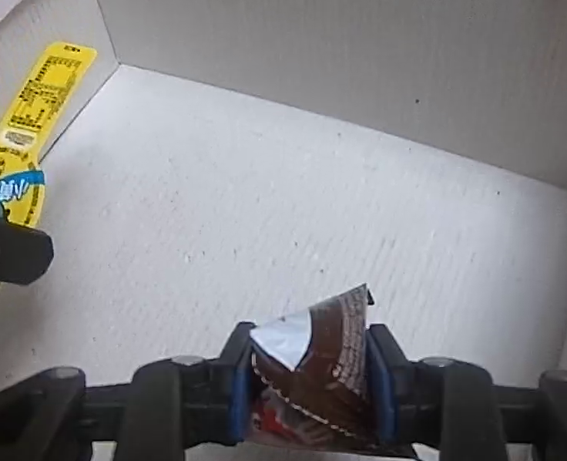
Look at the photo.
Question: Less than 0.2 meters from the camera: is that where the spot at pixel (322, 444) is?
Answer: yes

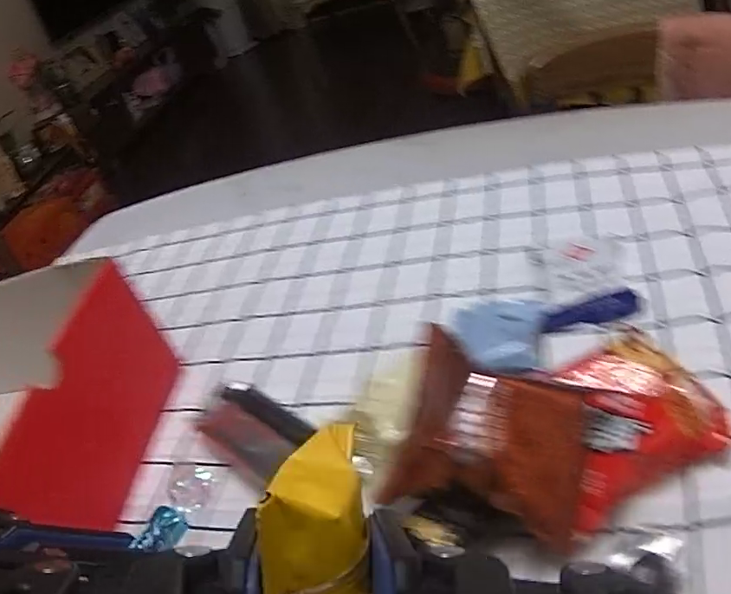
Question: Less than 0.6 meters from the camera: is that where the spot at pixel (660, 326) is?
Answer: yes

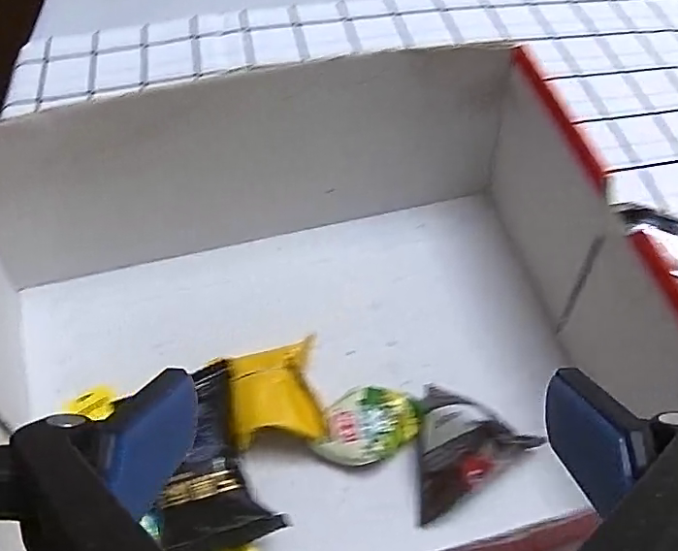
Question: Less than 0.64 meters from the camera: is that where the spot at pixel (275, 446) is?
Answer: yes

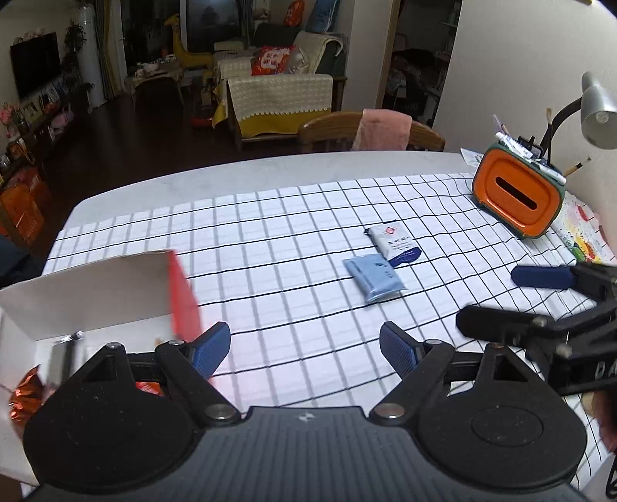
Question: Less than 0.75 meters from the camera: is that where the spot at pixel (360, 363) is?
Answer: yes

